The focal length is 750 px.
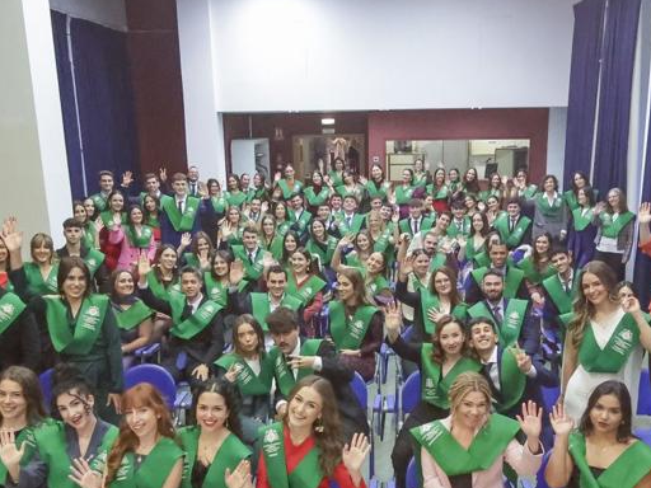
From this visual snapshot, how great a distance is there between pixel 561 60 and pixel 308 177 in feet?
17.2

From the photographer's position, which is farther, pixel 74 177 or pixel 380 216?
pixel 74 177

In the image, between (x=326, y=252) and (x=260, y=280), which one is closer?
(x=260, y=280)

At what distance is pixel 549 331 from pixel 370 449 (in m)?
2.76

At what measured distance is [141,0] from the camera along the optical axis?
1481 cm

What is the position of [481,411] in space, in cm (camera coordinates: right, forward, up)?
(67, 318, -72)

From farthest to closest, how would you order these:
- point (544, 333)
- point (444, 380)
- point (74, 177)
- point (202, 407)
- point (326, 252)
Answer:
point (74, 177), point (326, 252), point (544, 333), point (444, 380), point (202, 407)

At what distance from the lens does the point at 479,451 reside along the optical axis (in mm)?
3210

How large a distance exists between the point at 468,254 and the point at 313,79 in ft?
25.4

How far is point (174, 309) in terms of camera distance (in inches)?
207

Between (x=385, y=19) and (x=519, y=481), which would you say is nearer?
(x=519, y=481)

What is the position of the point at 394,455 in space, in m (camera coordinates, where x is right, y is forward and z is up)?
(0.34, 3.65, -1.06)

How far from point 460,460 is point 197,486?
116 cm

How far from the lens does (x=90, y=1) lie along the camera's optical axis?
1324cm

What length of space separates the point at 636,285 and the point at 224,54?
897 cm

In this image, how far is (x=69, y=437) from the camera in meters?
3.26

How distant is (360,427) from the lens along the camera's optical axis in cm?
396

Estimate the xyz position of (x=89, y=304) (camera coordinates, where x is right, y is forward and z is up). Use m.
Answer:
(-1.46, 4.62, -0.38)

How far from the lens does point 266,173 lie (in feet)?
52.1

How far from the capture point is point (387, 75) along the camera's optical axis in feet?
48.1

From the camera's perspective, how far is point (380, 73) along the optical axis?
14.7 m

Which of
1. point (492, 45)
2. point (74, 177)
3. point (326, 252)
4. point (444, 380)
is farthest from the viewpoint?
point (492, 45)

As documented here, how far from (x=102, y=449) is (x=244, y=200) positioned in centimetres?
843
